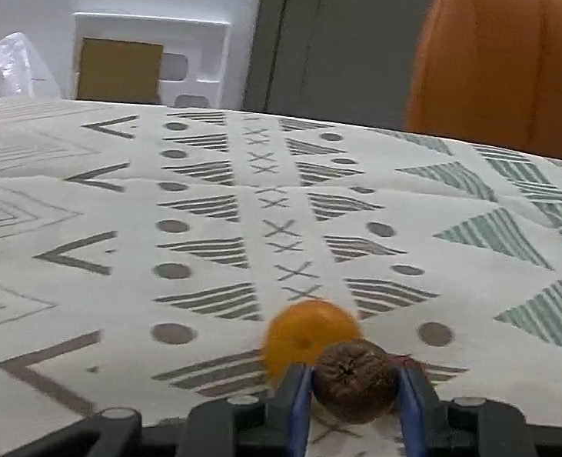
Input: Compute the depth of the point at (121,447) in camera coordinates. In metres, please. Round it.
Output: approx. 0.09 metres
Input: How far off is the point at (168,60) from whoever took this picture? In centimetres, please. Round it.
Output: approx. 161 centimetres
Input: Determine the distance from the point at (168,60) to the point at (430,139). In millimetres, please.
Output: approx. 1271 millimetres
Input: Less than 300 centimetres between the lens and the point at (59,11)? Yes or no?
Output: yes
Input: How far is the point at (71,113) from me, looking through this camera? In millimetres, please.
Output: approx. 448 millimetres
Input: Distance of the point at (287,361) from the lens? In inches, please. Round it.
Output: approx. 9 inches
